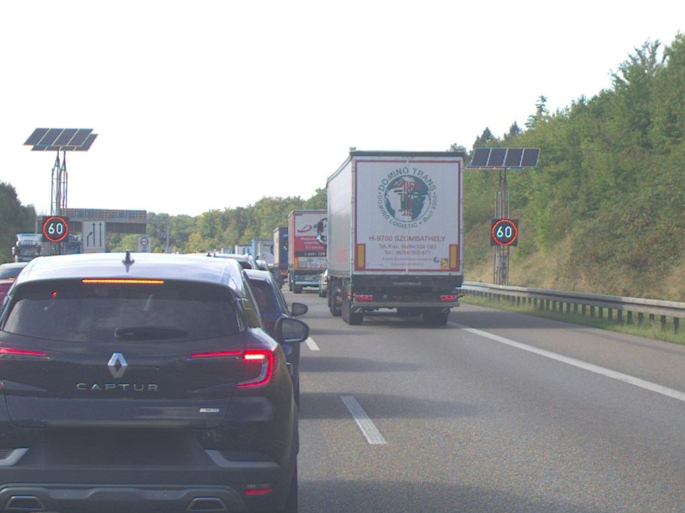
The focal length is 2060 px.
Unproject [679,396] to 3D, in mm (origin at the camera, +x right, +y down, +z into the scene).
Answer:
(3803, 1565, 23297)

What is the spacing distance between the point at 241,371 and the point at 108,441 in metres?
0.72

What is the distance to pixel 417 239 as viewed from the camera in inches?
1826

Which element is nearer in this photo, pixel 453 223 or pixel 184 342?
pixel 184 342

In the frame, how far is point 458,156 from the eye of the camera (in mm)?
46361

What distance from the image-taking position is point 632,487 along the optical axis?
13.9 m

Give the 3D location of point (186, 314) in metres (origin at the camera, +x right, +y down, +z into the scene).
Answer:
(-0.76, 0.28, 9.99)

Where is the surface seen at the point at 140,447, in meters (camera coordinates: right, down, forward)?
(-0.96, 0.91, 9.79)

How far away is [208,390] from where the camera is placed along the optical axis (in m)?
9.85

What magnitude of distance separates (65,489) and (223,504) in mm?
748

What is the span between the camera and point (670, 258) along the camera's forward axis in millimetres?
62454

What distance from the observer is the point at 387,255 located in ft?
151

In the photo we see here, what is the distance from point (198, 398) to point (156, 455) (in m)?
0.34

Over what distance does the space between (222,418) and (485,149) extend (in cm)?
3686

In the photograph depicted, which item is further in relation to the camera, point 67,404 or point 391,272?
point 391,272

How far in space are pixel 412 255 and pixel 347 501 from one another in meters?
33.5

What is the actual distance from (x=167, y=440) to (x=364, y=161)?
120 feet

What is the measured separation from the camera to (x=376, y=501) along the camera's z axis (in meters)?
13.0

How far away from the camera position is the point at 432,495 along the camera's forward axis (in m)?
13.4

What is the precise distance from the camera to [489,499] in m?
13.3
